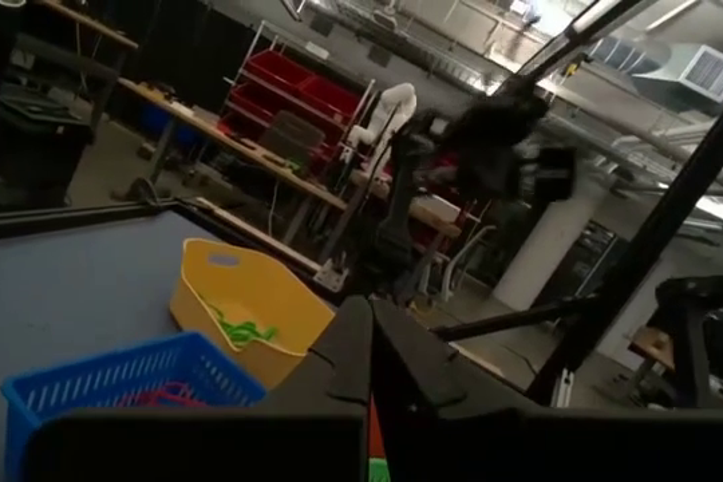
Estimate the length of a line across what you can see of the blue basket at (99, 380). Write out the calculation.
Real size ≈ 15.0 cm
Opposite edges: (7, 430), (229, 359)
Size in pixels = √((229 − 7)² + (430 − 359)²) = 233 px
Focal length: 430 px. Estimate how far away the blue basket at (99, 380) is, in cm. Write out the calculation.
Distance = focal length × real size / size in pixels = 430 × 15.0 / 233 = 27.7 cm
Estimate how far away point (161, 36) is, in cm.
383.4
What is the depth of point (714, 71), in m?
3.176
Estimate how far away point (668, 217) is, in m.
0.668
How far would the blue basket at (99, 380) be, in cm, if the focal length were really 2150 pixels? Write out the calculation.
Distance = focal length × real size / size in pixels = 2150 × 15.0 / 233 = 138.4 cm
